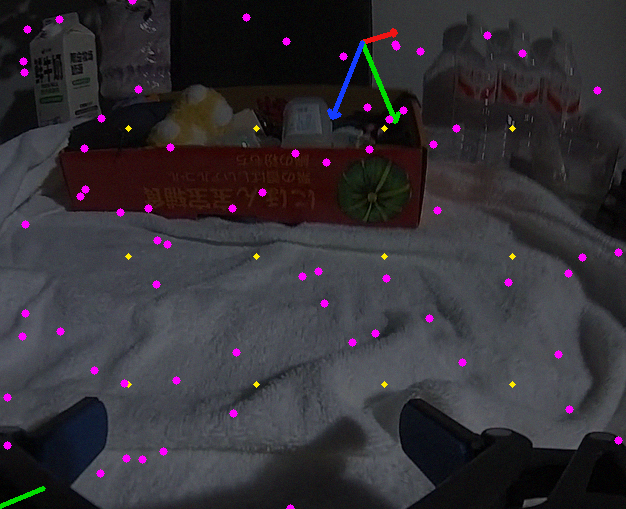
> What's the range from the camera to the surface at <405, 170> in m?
The camera is 0.349 m from the surface at <405, 170>.
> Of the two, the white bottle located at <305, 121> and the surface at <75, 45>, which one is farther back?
The farther one is the surface at <75, 45>.
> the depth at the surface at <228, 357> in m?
Roughly 0.222 m.
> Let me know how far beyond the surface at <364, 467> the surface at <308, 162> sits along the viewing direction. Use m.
0.192 m more distance.
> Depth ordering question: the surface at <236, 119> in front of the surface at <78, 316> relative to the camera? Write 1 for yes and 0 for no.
0
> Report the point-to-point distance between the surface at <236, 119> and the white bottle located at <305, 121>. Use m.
Around 0.107 m.
